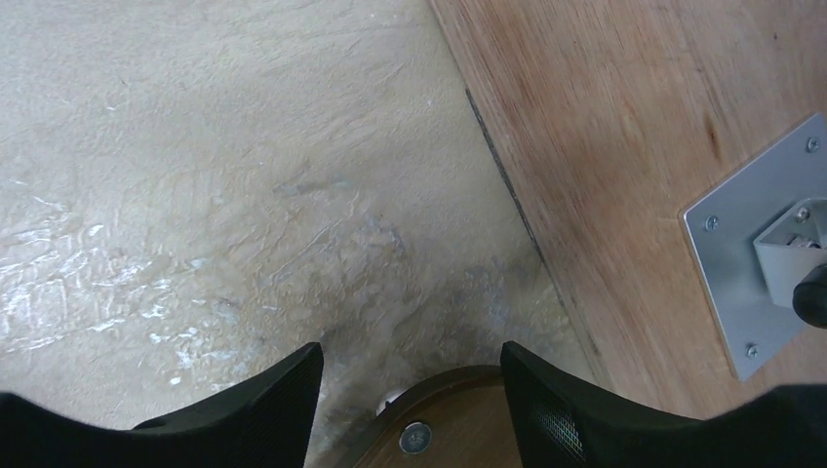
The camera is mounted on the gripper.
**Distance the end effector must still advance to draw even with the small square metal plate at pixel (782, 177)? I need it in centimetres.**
roughly 8cm

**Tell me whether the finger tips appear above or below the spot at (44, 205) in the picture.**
below

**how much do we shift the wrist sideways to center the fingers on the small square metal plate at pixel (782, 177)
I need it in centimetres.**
right: 18cm

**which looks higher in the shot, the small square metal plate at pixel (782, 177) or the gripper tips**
the small square metal plate at pixel (782, 177)

